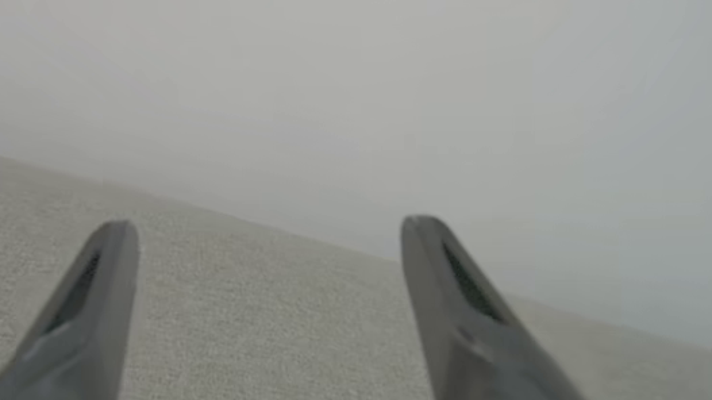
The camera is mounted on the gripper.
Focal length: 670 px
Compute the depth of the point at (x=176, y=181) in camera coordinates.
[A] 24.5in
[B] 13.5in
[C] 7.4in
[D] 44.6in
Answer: [A] 24.5in
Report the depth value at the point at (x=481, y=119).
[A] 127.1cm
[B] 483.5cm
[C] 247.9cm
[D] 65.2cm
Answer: [D] 65.2cm
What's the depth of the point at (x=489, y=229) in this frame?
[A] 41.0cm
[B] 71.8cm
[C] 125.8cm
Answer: [B] 71.8cm
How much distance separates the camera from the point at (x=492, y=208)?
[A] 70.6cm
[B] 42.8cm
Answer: [A] 70.6cm
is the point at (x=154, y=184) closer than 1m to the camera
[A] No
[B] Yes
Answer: [B] Yes
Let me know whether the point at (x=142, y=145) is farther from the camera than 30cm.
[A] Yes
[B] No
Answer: [A] Yes
